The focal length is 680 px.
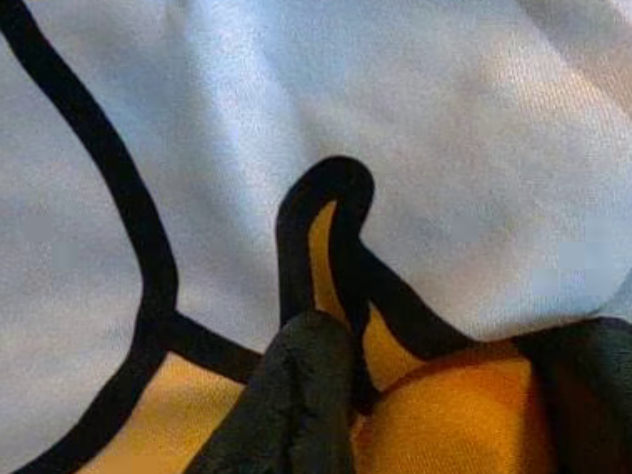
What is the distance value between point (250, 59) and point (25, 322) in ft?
0.20

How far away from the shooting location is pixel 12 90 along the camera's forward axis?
129 millimetres

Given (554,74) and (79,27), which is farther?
(79,27)

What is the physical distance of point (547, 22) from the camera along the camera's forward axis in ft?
0.28

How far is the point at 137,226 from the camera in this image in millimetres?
118

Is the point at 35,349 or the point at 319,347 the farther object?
the point at 35,349

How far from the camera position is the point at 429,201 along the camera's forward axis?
9.2 cm

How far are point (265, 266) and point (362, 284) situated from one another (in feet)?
0.06

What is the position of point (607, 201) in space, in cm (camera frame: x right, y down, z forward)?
(3.7, -0.5, 8.1)

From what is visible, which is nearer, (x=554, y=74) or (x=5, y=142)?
(x=554, y=74)

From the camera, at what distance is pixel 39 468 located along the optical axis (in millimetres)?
119

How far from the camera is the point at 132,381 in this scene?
0.12m

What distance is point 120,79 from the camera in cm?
11.9

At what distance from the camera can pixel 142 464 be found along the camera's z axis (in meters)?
0.12

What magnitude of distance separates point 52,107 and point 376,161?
0.06 metres

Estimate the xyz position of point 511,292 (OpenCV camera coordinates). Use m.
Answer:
(0.026, 0.007, 0.085)

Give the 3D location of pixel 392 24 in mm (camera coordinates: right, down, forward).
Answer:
(11, -30, 96)

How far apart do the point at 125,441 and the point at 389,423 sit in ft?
0.16

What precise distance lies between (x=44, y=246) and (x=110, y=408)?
31 millimetres

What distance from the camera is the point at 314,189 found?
10.3cm
